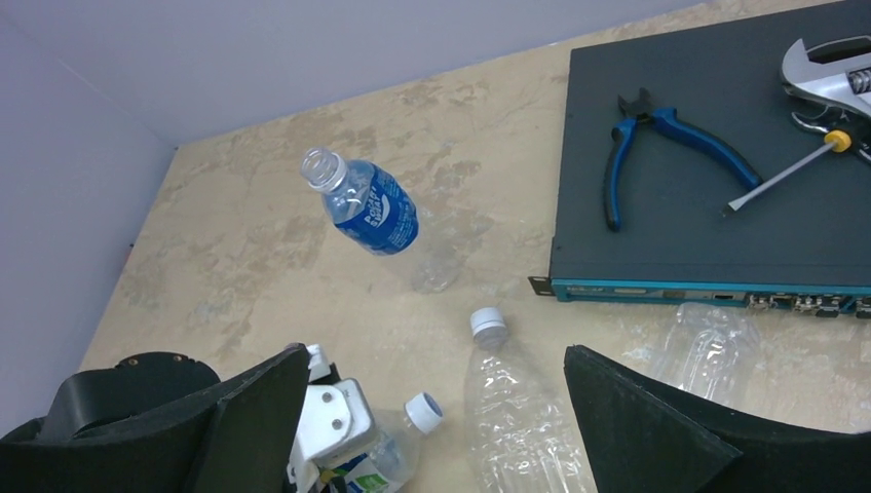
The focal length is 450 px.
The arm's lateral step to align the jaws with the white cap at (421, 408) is 1.5 centimetres left.
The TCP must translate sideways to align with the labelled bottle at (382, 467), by 4.5 centimetres left.
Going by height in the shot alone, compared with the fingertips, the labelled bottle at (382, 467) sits lower.
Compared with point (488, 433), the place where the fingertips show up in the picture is higher.
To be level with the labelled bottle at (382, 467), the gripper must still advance 6.2 centimetres.
